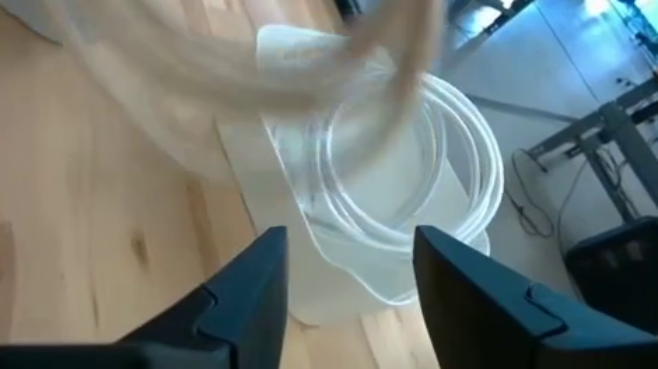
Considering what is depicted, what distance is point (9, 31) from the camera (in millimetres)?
271

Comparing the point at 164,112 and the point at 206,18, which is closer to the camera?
the point at 164,112

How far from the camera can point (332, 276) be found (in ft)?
0.835

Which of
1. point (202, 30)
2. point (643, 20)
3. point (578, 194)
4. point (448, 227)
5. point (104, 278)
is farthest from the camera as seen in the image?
point (643, 20)

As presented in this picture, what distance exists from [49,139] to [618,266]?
102.27 inches

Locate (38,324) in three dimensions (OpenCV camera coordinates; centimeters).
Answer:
(-13.7, 6.6, 21.1)

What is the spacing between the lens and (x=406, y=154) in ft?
1.147

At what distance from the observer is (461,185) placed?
0.337 m

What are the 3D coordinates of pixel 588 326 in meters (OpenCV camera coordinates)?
(0.036, 0.020, 0.065)

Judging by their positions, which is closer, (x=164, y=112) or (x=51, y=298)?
(x=51, y=298)

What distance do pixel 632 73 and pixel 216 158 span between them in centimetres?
599.1

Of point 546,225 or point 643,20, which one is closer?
point 546,225

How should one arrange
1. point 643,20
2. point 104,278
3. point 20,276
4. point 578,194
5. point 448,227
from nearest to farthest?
1. point 20,276
2. point 104,278
3. point 448,227
4. point 578,194
5. point 643,20

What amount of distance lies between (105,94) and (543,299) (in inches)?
11.60

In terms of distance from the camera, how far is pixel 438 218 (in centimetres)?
32.1

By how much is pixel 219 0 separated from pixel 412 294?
311mm

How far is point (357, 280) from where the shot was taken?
0.241 metres

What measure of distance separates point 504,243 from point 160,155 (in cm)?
209.9

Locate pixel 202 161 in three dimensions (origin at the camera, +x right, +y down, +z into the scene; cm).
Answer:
(-8.8, -1.6, 31.3)

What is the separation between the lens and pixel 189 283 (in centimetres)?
26.7

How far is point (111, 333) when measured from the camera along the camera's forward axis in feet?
0.751

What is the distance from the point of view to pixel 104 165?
26.9 cm

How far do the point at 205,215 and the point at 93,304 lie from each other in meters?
0.087
